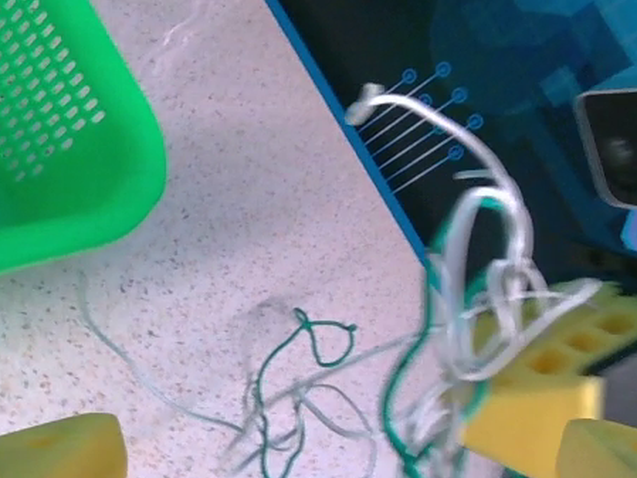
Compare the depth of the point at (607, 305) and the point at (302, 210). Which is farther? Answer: The point at (302, 210).
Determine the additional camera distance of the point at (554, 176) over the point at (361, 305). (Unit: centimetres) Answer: 10.0 centimetres.
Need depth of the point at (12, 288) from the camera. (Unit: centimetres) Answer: 28.5 centimetres.
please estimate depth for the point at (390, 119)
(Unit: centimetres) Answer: 69.7 centimetres.
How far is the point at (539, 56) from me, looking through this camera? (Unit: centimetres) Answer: 60.0 centimetres.
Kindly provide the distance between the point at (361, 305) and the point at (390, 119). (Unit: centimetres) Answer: 28.4 centimetres.
